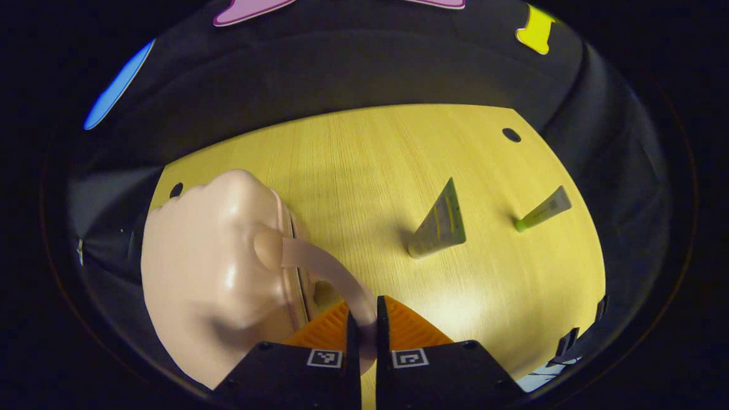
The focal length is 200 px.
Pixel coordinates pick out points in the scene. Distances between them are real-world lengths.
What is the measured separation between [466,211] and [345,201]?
19.7 centimetres

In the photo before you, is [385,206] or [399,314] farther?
[385,206]

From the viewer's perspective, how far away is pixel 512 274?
24.6 centimetres

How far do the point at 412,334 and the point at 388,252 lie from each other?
0.622 feet

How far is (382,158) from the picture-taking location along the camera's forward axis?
1.122 ft

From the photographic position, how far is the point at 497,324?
0.211m

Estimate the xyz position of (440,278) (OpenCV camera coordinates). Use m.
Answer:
(0.107, 0.118, 0.253)

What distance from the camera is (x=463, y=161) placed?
0.339m

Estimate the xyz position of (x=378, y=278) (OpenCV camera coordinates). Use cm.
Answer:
(1.9, 11.3, 25.6)

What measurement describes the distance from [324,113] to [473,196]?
354mm

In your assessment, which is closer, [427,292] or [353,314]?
[353,314]

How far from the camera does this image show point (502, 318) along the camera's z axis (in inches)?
8.45

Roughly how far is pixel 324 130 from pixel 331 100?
0.074 meters

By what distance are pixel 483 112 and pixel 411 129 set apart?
0.248 meters

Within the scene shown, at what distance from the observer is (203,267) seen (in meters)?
0.112

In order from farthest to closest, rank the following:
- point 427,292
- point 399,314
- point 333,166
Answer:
point 333,166 > point 427,292 > point 399,314

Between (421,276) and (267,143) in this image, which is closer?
(421,276)

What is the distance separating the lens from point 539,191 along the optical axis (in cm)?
31.3

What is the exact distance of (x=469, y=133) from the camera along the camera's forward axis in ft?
1.220

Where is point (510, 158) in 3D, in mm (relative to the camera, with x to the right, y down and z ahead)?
(321, -118, 348)

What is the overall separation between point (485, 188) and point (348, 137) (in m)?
0.278

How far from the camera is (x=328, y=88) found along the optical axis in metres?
0.318

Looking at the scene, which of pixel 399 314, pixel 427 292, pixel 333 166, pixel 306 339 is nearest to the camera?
pixel 306 339
